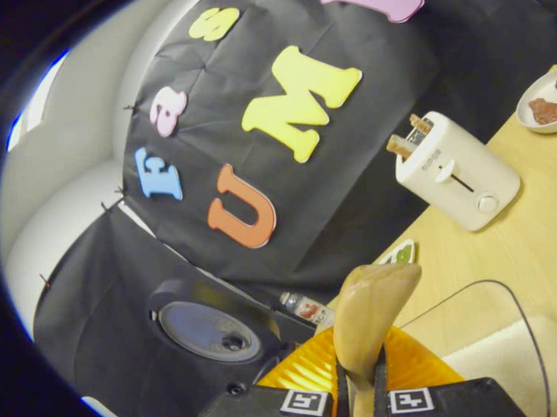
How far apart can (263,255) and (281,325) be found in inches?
15.70

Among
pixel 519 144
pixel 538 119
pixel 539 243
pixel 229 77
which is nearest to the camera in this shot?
pixel 539 243

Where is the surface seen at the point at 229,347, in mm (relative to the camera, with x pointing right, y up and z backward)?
(-118, -295, -397)

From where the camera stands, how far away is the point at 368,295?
0.264ft

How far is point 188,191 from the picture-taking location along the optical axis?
1007mm

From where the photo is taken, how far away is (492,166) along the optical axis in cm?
21.5

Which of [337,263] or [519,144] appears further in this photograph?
[337,263]

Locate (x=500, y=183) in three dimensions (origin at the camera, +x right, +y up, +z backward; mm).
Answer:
(278, 46, -215)

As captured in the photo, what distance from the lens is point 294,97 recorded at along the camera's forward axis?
66.8 centimetres

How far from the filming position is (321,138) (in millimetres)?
680

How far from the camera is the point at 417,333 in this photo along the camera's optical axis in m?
0.28

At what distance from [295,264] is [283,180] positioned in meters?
0.37

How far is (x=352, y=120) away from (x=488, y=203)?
474mm

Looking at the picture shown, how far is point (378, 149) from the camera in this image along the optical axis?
607 mm

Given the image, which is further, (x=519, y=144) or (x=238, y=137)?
(x=238, y=137)

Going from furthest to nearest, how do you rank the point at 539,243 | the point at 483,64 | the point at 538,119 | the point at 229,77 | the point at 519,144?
1. the point at 229,77
2. the point at 483,64
3. the point at 519,144
4. the point at 538,119
5. the point at 539,243

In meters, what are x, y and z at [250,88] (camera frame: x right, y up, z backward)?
(-0.123, 0.448, -0.719)

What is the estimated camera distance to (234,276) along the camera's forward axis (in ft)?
3.51

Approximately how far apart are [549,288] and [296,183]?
714 mm

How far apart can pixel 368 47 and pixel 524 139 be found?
1.553ft

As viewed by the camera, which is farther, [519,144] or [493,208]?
[519,144]

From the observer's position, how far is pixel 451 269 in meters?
0.31

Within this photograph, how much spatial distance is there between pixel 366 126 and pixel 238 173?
1.549 feet
